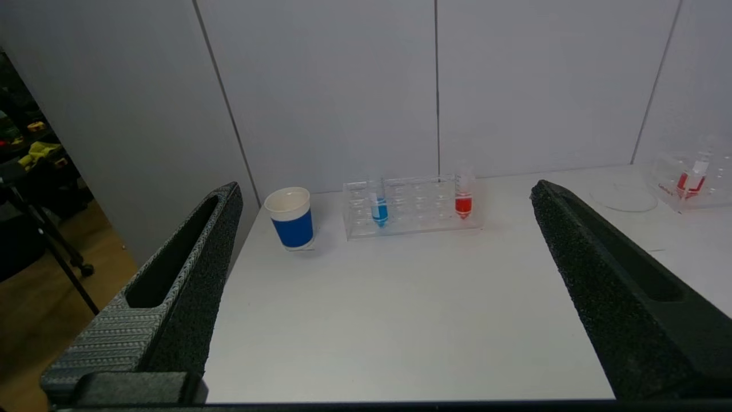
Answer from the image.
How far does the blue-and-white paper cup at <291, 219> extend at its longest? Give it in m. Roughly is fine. 0.11
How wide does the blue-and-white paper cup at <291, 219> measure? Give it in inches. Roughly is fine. 3
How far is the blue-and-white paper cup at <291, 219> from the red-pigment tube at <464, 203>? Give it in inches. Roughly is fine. 12
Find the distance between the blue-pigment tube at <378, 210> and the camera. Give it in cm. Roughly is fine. 66
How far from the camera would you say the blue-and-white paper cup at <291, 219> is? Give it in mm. 625
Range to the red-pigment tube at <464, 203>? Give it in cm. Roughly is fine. 63
